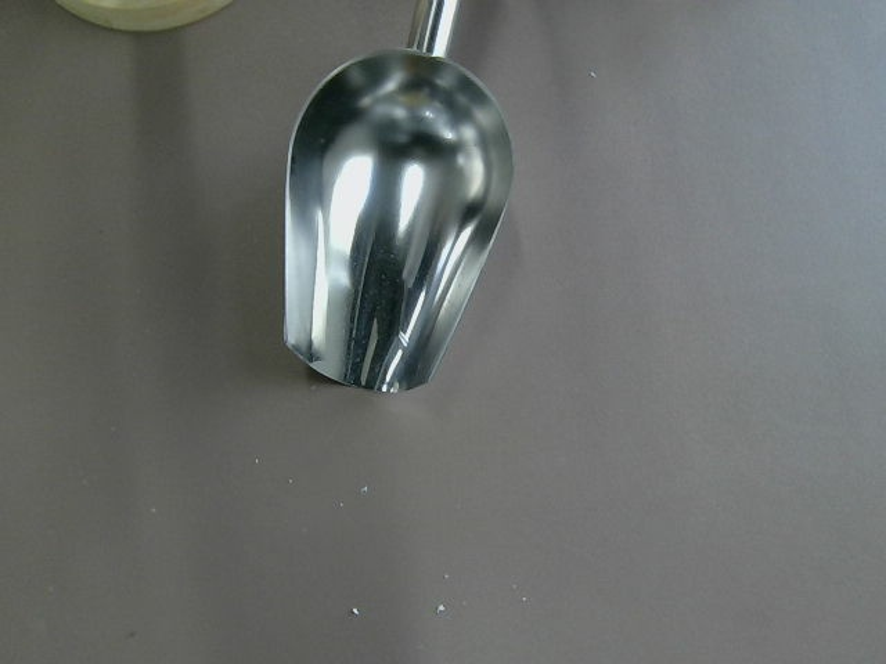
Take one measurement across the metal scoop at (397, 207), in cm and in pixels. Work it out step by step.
Real size ≈ 14.6 cm
Endpoints: (391, 392), (403, 49)
Size in pixels = √((403 - 391)² + (392 - 49)²) = 343 px
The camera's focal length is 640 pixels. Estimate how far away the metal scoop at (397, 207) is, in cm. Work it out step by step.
Depth = focal length × real size / size in pixels = 640 × 14.6 / 343 = 27.2 cm
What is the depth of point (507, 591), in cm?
29.3
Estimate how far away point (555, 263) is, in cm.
30.4
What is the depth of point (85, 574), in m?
0.302
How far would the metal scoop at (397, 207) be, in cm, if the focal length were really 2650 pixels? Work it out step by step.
Depth = focal length × real size / size in pixels = 2650 × 14.6 / 343 = 112.8 cm
